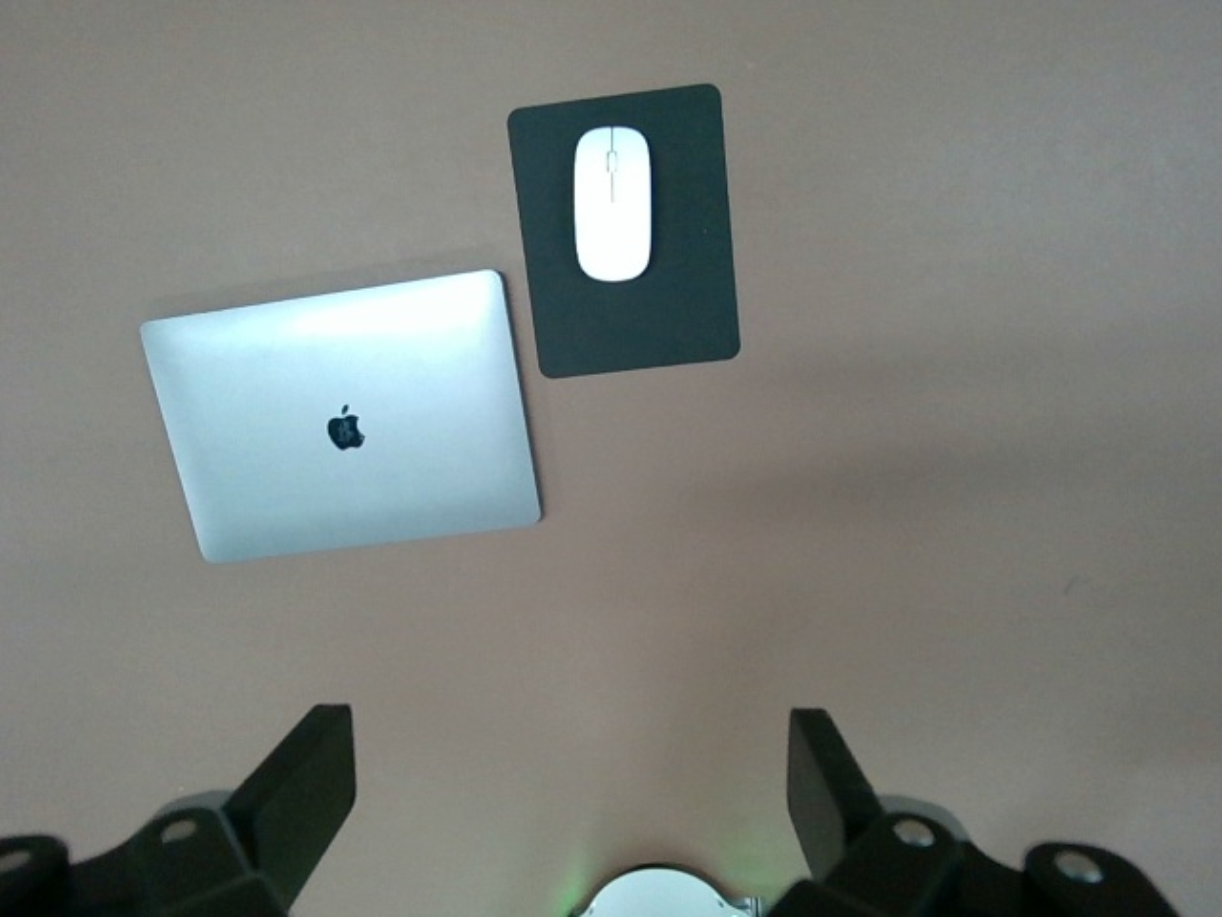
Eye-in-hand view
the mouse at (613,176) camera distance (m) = 0.554
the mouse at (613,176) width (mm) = 58
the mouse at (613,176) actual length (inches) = 4.5
